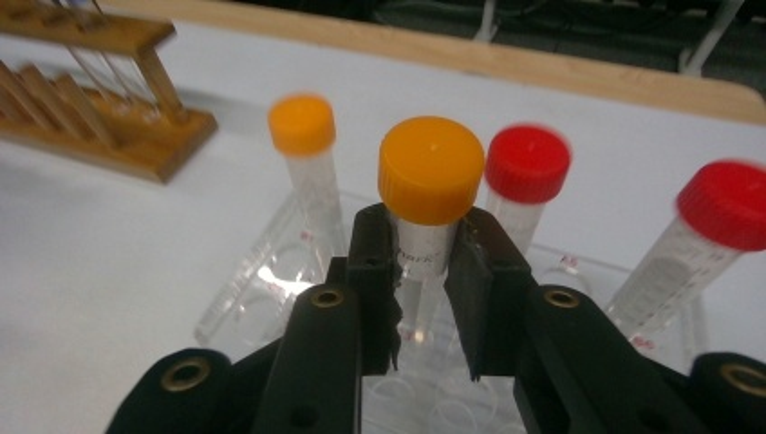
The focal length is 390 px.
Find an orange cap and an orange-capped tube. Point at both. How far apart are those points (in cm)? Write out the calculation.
Orange cap: at (302, 122), depth ~ 12.1 cm
Orange-capped tube: at (432, 150), depth ~ 6.7 cm
Gap in the image plane ~ 3.8 cm
Depth gap = 12.1 - 6.7 = 5.4 cm
Straight-line distance = sqrt(gap in the image plane**2 + depth gap**2) = sqrt(3.8**2 + 5.4**2) = 6.6 cm
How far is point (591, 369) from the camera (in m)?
0.052
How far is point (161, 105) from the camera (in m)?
0.279
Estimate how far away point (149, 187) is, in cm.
27.5
